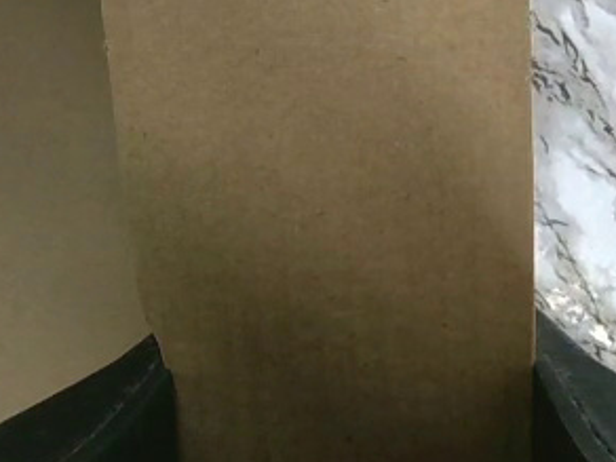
At what distance from the camera does the spot at (399,374) appear? [inches] Format: JSON
Answer:
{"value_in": 4.1}
How far away from the viewer does the spot at (281,197) sit? [inches] Format: JSON
Answer:
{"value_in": 4.0}
Please tell me the depth of the spot at (157,425) as seen from the camera. [inches] Format: JSON
Answer:
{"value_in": 3.9}
